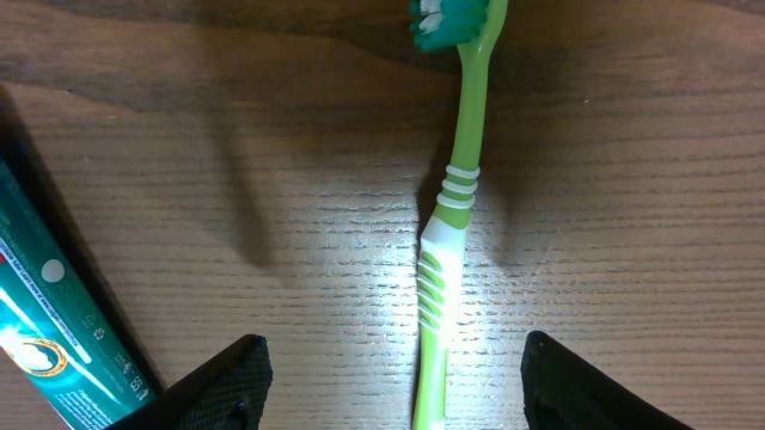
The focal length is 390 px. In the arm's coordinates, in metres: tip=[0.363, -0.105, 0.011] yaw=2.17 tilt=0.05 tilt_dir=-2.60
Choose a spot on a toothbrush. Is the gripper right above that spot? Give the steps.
Toothbrush: pixel (448, 240)
Spot straight below the gripper: (381, 301)
Offset right in the picture ≈ 0.017 m
Offset up in the picture ≈ 0.023 m
Picture right, in the arm's axes = (cos(yaw), sin(yaw)) = (cos(2.17), sin(2.17)) = (-0.564, 0.826)
Picture up, in the arm's axes = (-sin(yaw), cos(yaw)) = (-0.826, -0.564)
Move = offset right × picture right + offset up × picture up = 0.017 × (-0.564, 0.826) + 0.023 × (-0.826, -0.564) = (-0.029, 0.001) m
New position = tip + move = (0.363, -0.105) + (-0.029, 0.001) = (0.334, -0.104) m
Distance to move = √((-0.029)² + 0.001²) = 0.029 m
Lined up (within 0.02 m)? 0.029 ≥ 0.02, so no
